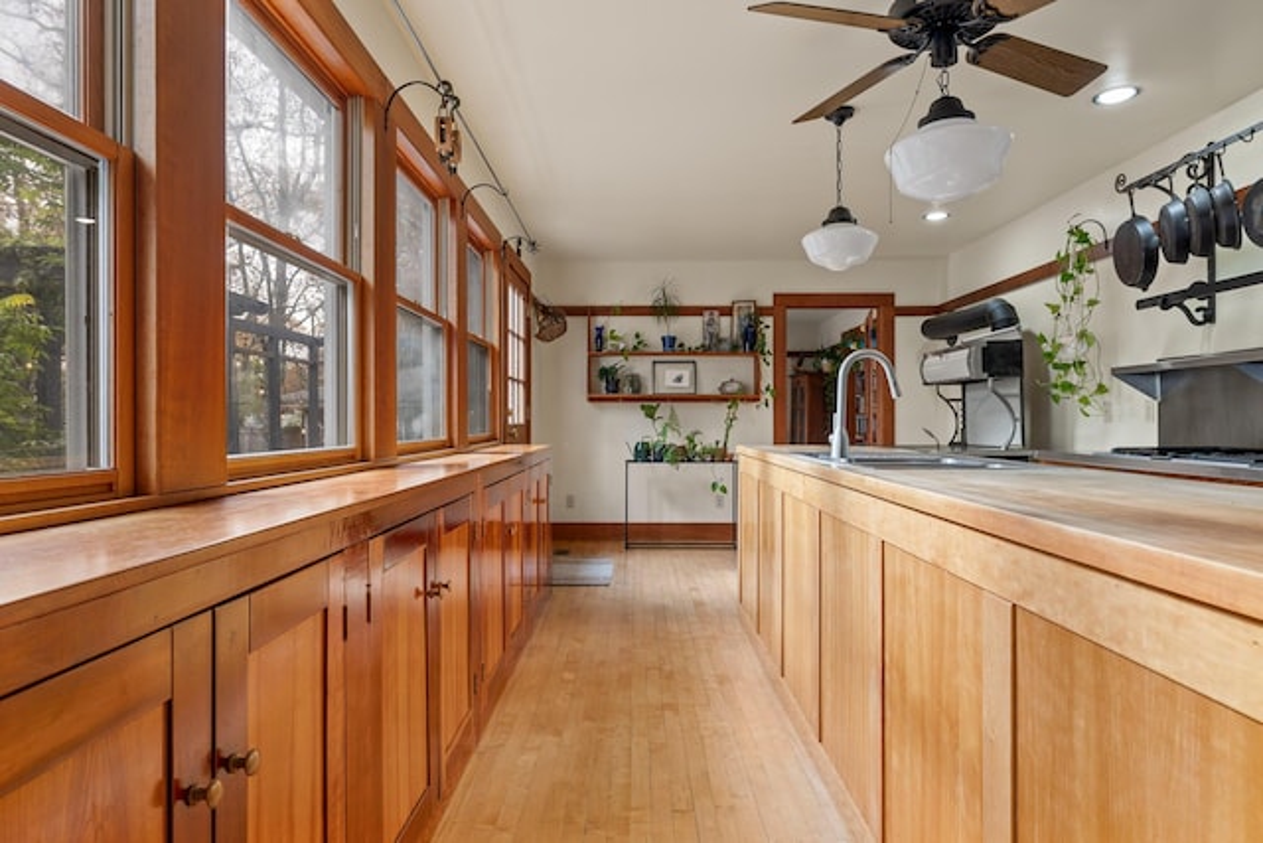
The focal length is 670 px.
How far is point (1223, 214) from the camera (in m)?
2.881
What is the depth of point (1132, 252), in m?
3.395
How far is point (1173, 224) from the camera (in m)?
3.139
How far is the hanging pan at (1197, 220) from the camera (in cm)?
301.0
